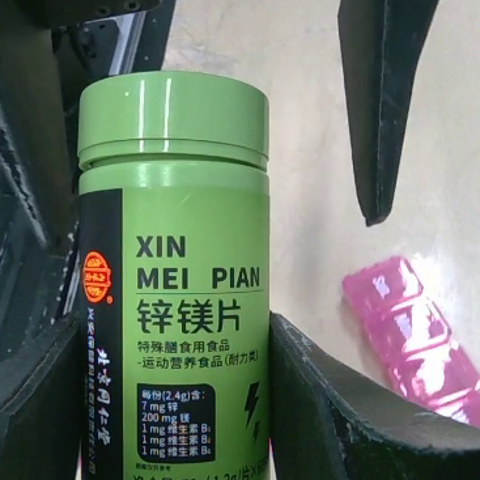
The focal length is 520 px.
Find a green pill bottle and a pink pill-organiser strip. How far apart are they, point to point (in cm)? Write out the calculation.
Green pill bottle: at (173, 143), depth ≈ 11.0 cm
Pink pill-organiser strip: at (430, 372), depth ≈ 26.5 cm
Offset across the image ≈ 15.4 cm
Depth offset = 26.5 - 11.0 = 15.5 cm
Total distance = √(offset across the image² + depth offset²) = √(15.4² + 15.5²) = 21.8 cm
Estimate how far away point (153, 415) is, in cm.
11.0
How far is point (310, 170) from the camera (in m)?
0.368
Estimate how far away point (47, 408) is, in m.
0.099
